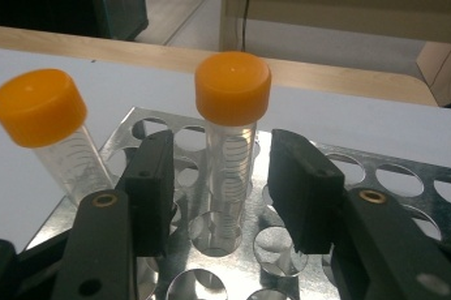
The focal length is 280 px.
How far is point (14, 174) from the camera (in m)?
0.219
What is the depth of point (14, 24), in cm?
121.5
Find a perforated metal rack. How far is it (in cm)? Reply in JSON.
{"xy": [231, 270], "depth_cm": 8.7}
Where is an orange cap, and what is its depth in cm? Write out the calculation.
Location: (38, 105)
Opposite edges: (3, 126), (76, 89)
Size in pixels = √((76 - 3)² + (126 - 89)²) = 82 px
True size ≈ 2.0 cm
Distance from the camera = focal length × true size / size in pixels = 280 × 2.0 / 82 = 6.8 cm
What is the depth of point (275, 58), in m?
1.789
